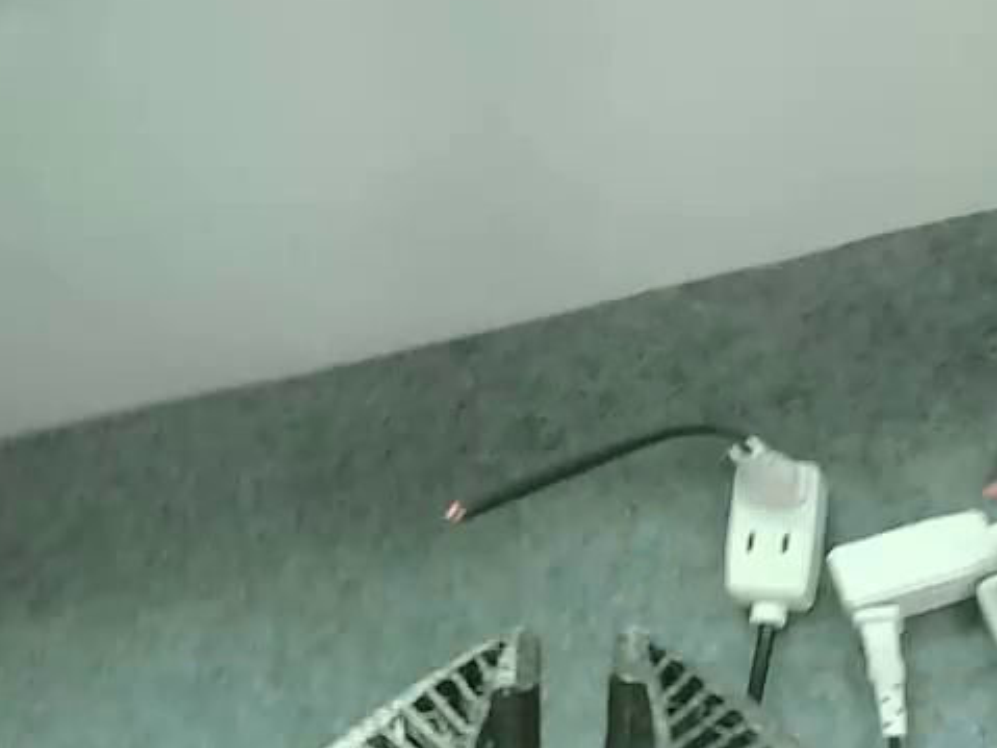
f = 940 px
[request] Can you estimate how wide the white outlet socket at pixel (773, 534) actually is? Answer in inches.
[reply] It measures about 1.3 inches.
[request] Depth estimate for the white plug at pixel (914, 563), please. Answer in inches.
[reply] About 11.2 inches.
[request] How long is the white outlet socket at pixel (773, 534) at its longest point? Answer in inches.
[reply] Around 2.3 inches, longest side.
